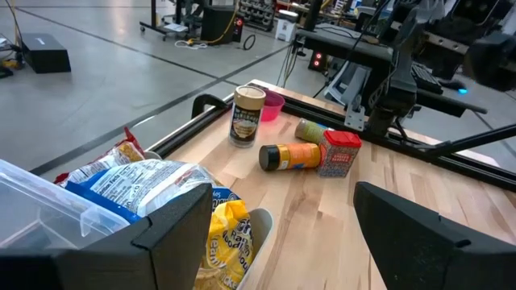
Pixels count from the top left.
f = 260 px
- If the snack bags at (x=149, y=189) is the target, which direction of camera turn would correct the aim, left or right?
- left
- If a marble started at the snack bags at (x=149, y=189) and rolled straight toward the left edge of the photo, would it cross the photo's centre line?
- no
